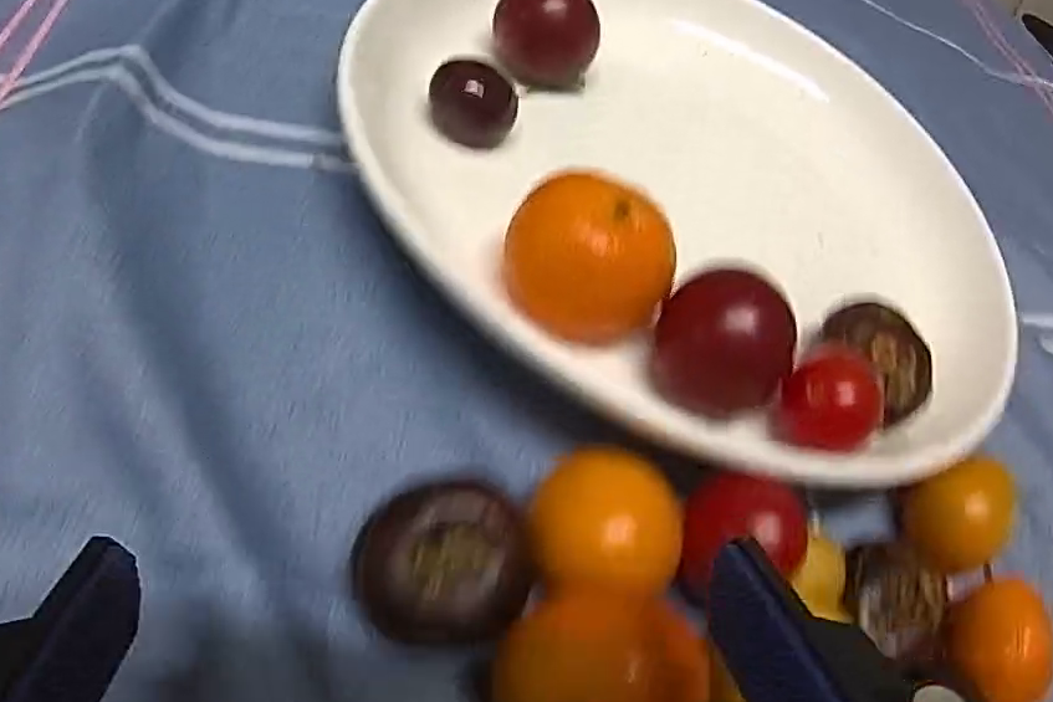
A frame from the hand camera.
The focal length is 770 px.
Input: Measure the width of the dark brown round fruit at pixel (444, 567) from the image. (in mm) Leave out the unit.
Output: 36
Input: I want to know how far the dark brown round fruit at pixel (444, 567) is from the camera. (in mm) Leave out the unit.
Output: 145
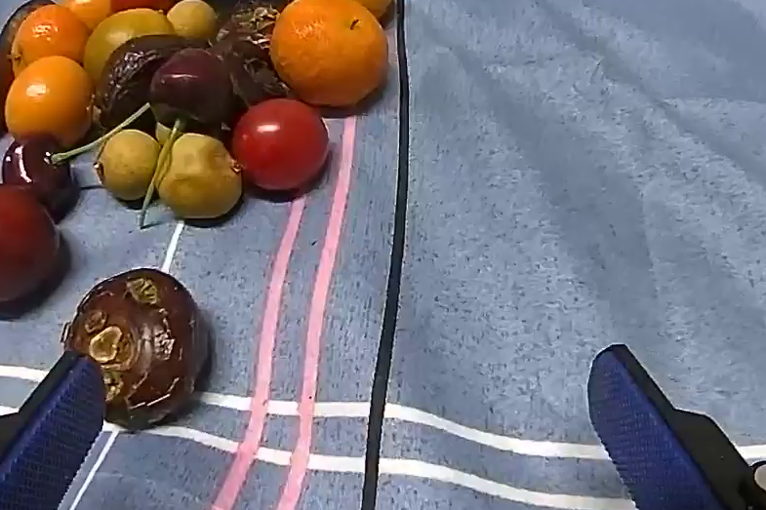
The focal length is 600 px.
Input: Measure the width of the red tomato at pixel (278, 138) from the image. (in mm) Leave out the unit.
Output: 29
Input: I want to know how far the red tomato at pixel (278, 138) is from the camera. (in mm) Leave out the unit.
Output: 185
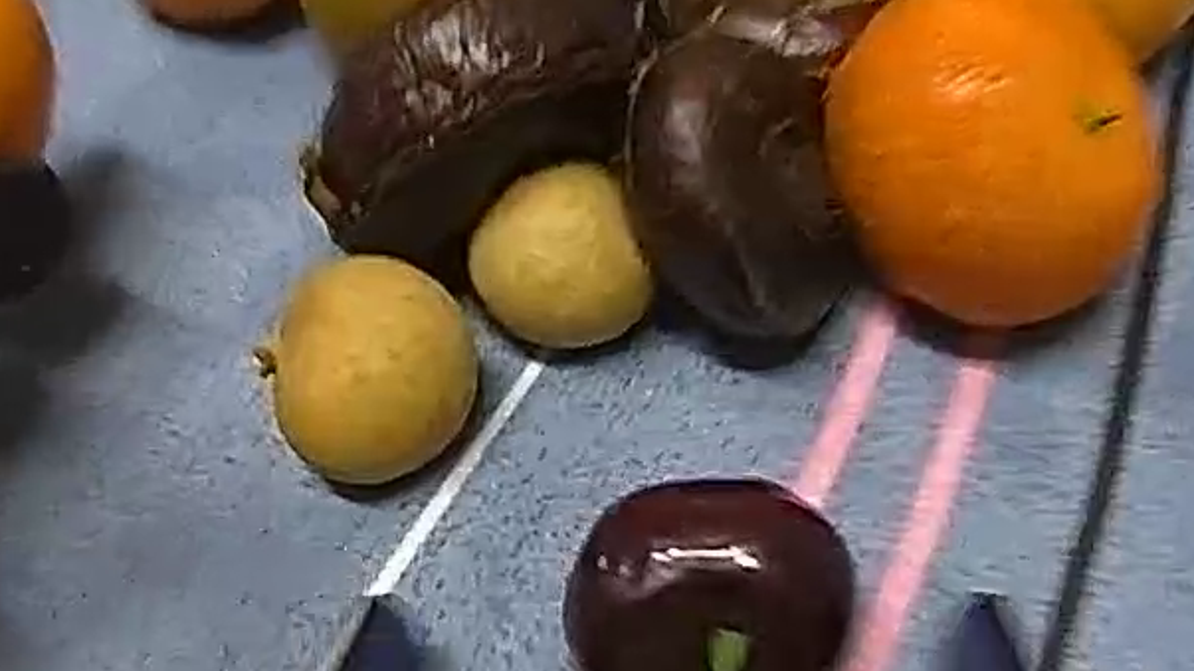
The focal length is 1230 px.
Input: Measure the width of the small yellow-brown round fruit at pixel (377, 365) from the image. (in mm) Leave out the unit.
Output: 25
Input: I want to know how far the small yellow-brown round fruit at pixel (377, 365) is from the camera. (in mm) Leave out the unit.
Output: 130
